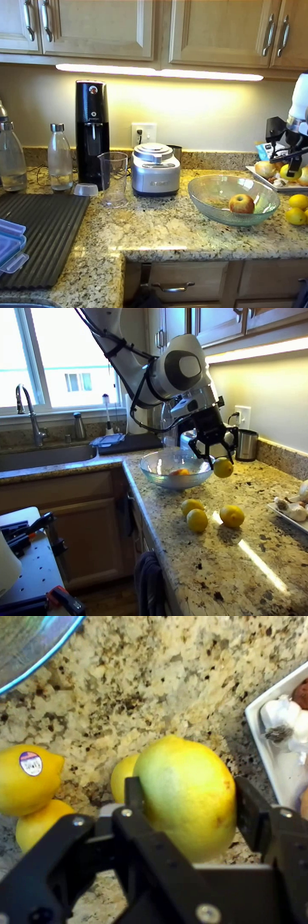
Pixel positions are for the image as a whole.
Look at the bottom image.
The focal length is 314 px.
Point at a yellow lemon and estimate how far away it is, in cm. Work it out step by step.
Position in the image: (186, 809)
Edge pixels: (150, 745), (228, 848)
Size in pixels = √((228 - 150)² + (848 - 745)²) = 129 px
Actual size ≈ 6.8 cm
Depth = focal length × actual size / size in pixels = 314 × 6.8 / 129 = 16.6 cm
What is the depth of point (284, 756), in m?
0.388
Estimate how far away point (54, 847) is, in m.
0.101
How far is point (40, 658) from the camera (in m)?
0.171
